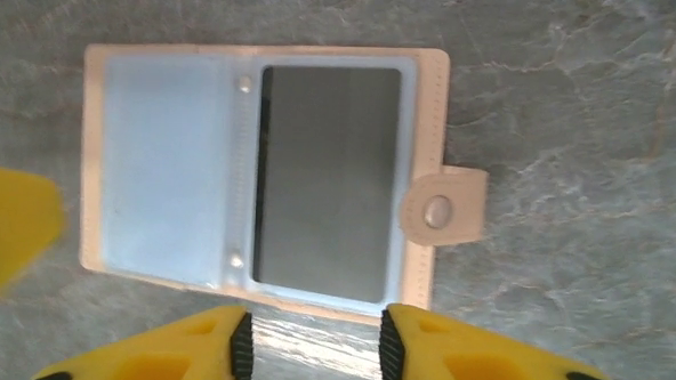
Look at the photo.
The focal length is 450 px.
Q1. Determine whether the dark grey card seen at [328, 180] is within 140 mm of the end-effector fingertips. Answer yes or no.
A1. Yes.

